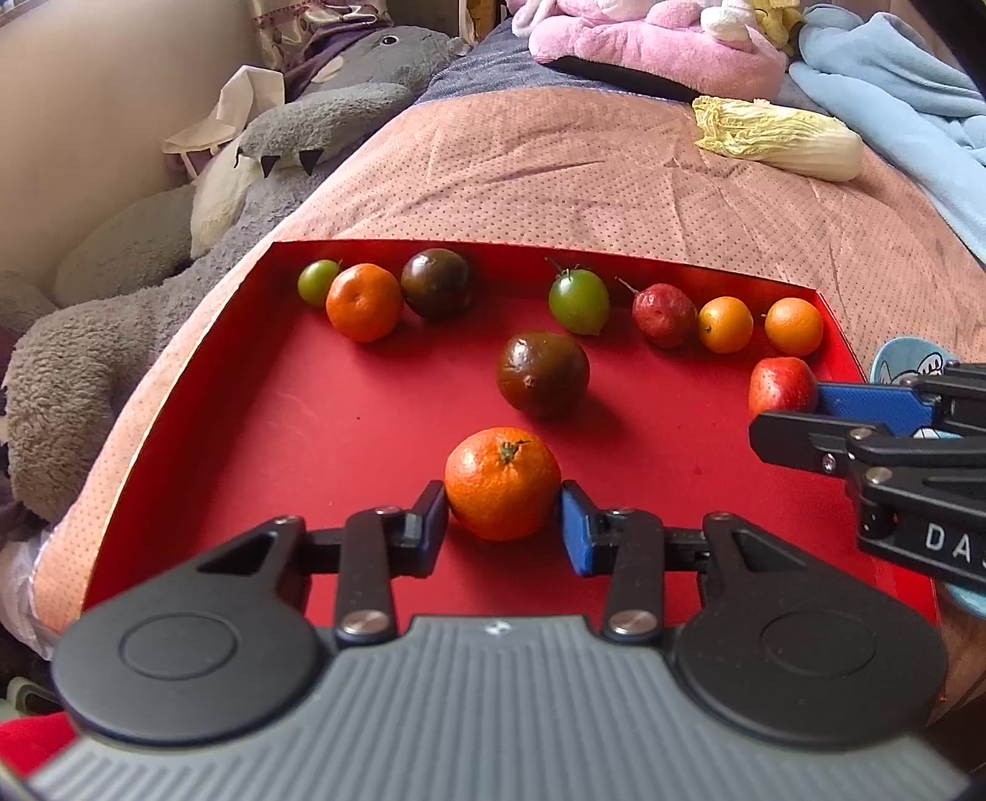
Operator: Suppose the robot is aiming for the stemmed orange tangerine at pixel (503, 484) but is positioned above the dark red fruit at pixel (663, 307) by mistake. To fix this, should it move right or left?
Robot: left
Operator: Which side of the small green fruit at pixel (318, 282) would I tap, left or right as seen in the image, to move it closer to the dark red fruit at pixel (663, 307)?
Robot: left
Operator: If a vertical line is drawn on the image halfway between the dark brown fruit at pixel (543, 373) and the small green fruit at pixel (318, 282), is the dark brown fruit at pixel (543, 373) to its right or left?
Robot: right
